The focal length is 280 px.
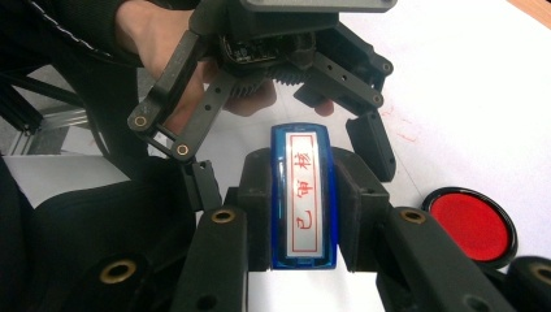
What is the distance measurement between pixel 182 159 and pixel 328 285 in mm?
151

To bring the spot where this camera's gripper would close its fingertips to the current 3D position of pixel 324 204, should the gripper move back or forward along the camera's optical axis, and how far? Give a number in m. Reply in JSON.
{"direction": "back", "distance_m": 0.029}

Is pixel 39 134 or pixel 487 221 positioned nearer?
pixel 487 221

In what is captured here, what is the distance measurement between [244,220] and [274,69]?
107mm

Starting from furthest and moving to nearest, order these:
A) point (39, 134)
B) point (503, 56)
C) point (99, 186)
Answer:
point (39, 134), point (503, 56), point (99, 186)

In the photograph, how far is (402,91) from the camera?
13.05 inches

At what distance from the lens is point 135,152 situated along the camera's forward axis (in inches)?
19.00

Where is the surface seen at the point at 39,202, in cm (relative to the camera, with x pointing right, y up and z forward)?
(-21.4, -4.3, 25.5)

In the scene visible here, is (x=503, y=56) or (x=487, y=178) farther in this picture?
(x=503, y=56)

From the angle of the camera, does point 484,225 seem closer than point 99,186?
Yes

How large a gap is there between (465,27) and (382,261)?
1.510ft

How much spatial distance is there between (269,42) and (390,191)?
0.592 ft

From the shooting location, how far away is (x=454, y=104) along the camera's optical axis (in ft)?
1.035

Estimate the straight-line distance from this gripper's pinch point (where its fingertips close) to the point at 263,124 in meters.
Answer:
0.205

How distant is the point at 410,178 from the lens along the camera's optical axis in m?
0.263

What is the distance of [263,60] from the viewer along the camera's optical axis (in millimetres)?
142

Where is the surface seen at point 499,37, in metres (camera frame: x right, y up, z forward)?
(0.308, 0.162, 0.384)

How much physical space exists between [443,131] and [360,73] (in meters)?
0.166

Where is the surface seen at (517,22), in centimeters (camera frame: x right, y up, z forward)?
(34.7, 19.0, 40.2)

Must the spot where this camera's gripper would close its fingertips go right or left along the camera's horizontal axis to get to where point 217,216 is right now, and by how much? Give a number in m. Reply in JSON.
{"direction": "left", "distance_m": 0.023}

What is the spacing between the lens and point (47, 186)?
0.274 meters

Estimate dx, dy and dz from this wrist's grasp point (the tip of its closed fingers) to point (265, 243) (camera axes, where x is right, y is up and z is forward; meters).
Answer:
(-0.011, -0.018, -0.035)

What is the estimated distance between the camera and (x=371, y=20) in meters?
0.423

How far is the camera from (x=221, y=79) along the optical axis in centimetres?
14.3

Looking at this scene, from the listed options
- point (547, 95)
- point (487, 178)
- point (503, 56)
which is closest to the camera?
point (487, 178)

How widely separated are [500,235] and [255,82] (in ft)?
0.716

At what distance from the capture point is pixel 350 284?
21.2cm
